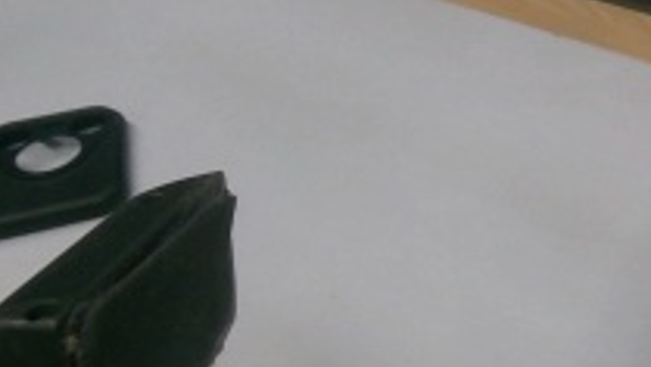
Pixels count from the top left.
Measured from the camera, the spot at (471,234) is 0.29 m away.
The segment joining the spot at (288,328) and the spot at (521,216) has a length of 0.11 m.
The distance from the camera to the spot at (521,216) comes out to 0.30 m.
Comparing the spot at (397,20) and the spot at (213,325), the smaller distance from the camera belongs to the spot at (213,325).
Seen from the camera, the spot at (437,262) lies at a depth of 0.28 m.
